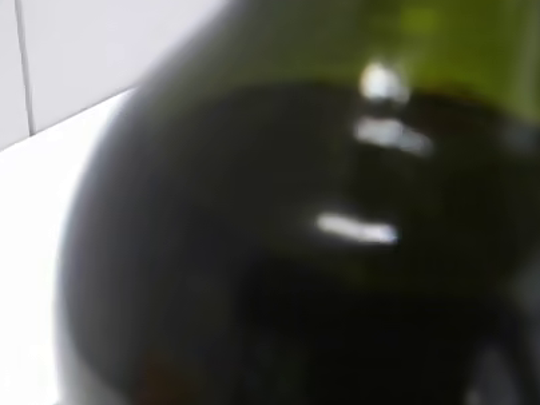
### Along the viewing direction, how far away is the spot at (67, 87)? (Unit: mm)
431 millimetres

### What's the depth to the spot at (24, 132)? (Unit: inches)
16.0 inches

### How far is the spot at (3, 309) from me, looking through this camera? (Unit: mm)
272 millimetres

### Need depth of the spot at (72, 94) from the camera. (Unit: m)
0.438 metres

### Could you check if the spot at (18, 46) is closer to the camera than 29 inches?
yes

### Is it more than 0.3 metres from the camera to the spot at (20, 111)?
yes

